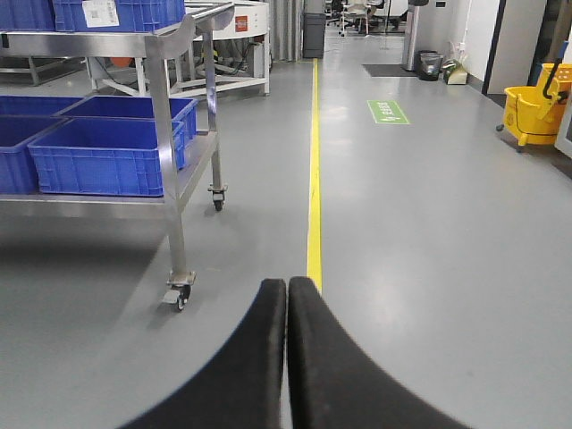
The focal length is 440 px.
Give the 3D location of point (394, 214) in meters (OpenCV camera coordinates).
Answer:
(0.534, 0.076, 2.188)

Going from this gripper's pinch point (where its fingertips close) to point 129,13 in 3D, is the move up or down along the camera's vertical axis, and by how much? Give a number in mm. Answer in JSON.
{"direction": "up", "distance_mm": 584}

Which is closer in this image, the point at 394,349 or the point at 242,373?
the point at 242,373

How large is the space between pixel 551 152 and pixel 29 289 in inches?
123.74

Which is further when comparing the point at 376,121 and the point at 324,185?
the point at 376,121

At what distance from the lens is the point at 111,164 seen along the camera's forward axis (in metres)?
1.423

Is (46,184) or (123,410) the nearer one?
(123,410)

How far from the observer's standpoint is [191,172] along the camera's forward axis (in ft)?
5.473

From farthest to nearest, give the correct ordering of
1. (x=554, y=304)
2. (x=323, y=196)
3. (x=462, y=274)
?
1. (x=323, y=196)
2. (x=462, y=274)
3. (x=554, y=304)

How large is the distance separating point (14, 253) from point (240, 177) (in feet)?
3.873

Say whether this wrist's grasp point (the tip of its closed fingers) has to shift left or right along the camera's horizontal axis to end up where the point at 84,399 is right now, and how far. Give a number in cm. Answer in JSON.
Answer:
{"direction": "left", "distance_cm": 54.6}

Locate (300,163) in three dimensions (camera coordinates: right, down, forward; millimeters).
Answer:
(91, -232, 2800)

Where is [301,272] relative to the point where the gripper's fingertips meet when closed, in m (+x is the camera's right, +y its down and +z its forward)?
(0.060, 0.258, 1.631)

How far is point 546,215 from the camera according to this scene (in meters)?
2.211

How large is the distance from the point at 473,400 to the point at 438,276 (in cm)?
57.6

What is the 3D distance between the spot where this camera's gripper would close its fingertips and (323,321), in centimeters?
2.8

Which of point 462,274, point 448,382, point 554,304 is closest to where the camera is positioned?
point 448,382

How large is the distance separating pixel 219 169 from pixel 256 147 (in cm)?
88.6

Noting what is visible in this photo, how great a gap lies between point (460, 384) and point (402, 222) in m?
0.951

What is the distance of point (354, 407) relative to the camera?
63 mm

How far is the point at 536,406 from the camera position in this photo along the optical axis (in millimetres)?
1215

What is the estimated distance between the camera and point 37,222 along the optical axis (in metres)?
2.059

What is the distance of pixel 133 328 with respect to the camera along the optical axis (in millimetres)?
1457

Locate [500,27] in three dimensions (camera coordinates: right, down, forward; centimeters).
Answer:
(203.7, -164.0, 425.2)

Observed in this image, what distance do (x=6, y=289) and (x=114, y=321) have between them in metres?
0.480

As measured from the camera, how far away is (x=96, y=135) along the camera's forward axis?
1.719 meters

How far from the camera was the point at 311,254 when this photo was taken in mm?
1863
